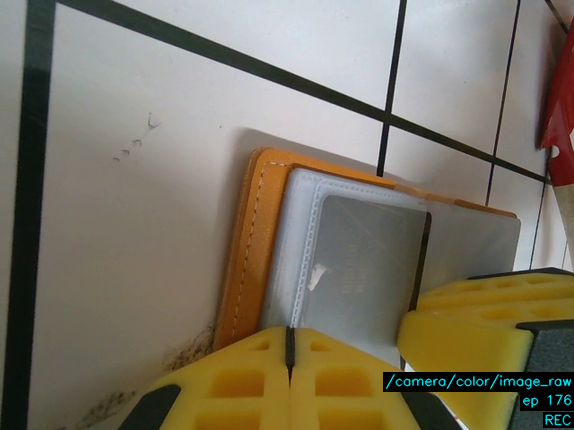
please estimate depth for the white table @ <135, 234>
about 0.073 m
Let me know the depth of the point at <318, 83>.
about 0.100 m
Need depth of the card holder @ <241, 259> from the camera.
about 0.086 m
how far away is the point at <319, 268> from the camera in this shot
about 0.097 m
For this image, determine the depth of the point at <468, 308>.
about 0.117 m
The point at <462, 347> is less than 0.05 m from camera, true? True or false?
false
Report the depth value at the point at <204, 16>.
about 0.076 m
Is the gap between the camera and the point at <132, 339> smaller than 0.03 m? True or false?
false
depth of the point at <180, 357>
about 0.084 m
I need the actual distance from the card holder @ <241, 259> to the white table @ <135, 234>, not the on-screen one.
about 0.025 m
